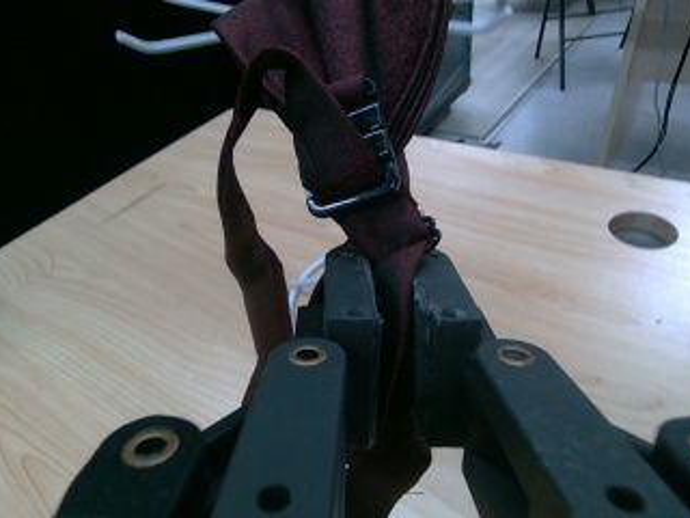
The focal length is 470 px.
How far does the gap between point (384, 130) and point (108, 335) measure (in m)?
0.349

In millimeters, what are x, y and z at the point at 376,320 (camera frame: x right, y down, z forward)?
(5, 10, 80)

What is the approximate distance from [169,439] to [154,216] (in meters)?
0.477

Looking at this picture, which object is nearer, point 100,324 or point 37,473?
point 37,473

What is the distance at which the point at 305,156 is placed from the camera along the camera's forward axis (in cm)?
9.5

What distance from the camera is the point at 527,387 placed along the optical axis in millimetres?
65

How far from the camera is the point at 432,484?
9.96 inches

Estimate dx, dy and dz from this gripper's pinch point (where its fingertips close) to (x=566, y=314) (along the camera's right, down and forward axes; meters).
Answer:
(0.145, 0.032, 0.212)

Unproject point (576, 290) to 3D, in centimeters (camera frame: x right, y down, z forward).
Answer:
(16.8, 2.3, 33.8)

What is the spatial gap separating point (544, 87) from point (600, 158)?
2.338 feet

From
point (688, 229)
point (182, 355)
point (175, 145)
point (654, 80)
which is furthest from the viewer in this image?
point (654, 80)

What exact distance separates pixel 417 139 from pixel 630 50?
1087 mm

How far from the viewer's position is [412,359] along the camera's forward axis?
89 mm

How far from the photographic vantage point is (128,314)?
1.272ft

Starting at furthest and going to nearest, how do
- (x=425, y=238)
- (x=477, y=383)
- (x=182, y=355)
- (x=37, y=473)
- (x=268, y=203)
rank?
(x=268, y=203)
(x=182, y=355)
(x=37, y=473)
(x=425, y=238)
(x=477, y=383)

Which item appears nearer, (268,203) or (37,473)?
(37,473)

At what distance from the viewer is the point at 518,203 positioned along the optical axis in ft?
1.389

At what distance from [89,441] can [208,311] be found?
0.120 meters

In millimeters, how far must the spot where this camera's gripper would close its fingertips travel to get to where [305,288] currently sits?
265

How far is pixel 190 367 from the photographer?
0.335m

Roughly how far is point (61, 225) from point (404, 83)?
0.524m

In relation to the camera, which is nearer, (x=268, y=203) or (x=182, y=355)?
(x=182, y=355)

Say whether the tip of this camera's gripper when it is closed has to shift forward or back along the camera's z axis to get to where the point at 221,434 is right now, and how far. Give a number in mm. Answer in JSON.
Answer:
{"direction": "back", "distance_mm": 46}

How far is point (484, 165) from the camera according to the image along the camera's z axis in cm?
47.8

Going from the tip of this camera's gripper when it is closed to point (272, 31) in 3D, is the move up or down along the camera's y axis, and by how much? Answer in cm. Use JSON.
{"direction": "up", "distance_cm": 5.4}

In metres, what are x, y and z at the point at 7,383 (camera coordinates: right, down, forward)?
(-0.253, 0.093, 0.349)

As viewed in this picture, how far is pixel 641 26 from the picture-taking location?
1.213 meters
